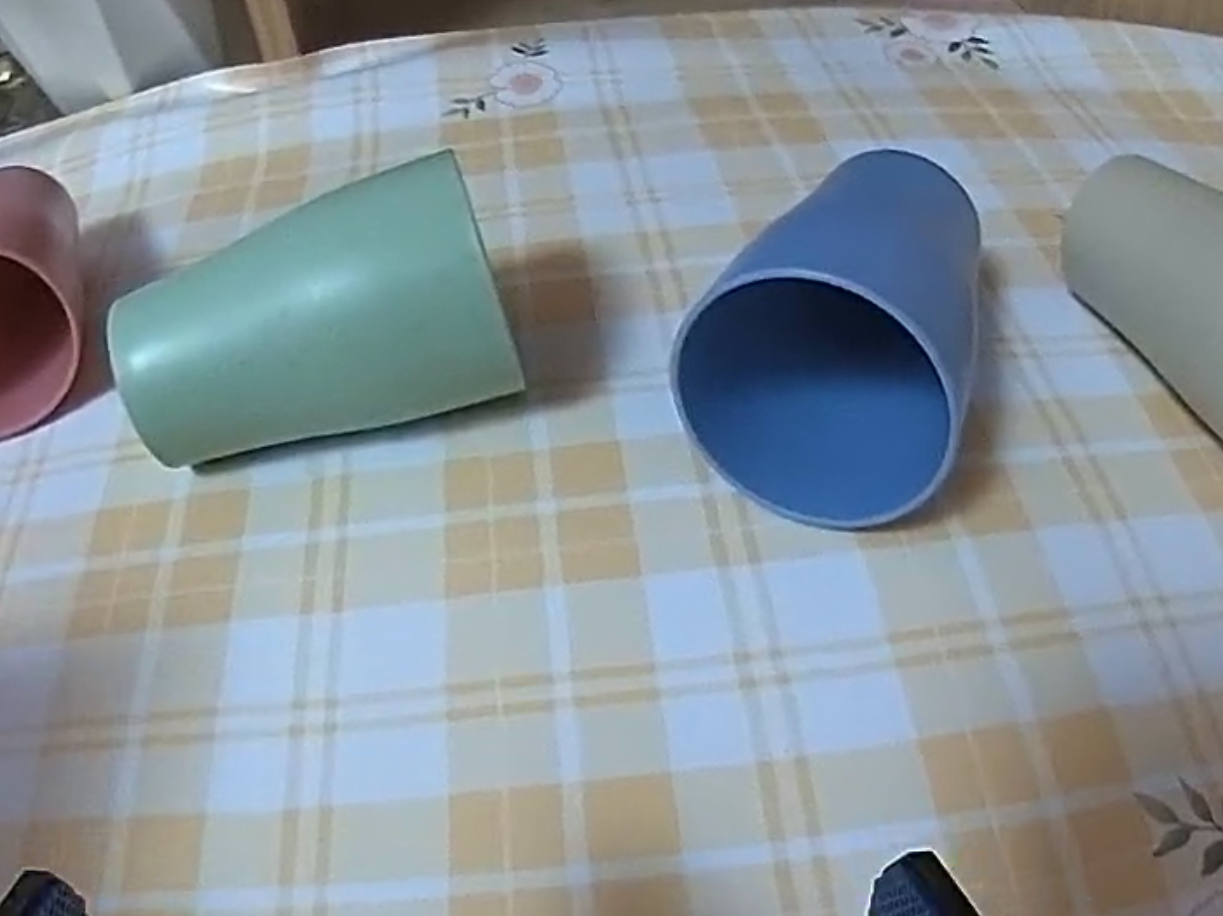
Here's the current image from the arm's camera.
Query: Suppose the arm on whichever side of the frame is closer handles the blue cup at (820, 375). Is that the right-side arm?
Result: yes
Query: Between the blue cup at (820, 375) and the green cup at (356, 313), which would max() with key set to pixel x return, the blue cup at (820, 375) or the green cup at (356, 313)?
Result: the blue cup
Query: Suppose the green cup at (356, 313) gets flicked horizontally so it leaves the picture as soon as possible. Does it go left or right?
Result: left
